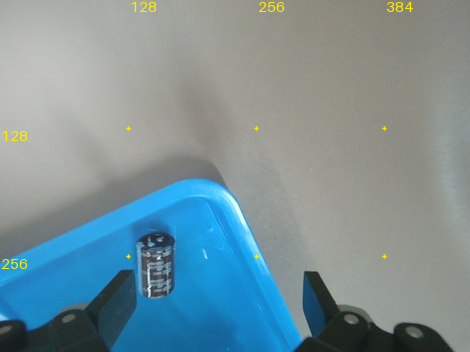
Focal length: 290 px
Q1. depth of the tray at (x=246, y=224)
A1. About 8.9 inches

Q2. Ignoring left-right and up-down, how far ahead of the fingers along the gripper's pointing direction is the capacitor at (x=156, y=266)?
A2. About 2.4 inches

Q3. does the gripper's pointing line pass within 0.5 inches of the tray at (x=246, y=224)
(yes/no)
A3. No

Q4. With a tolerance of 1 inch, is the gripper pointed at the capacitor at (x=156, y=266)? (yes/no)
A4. No

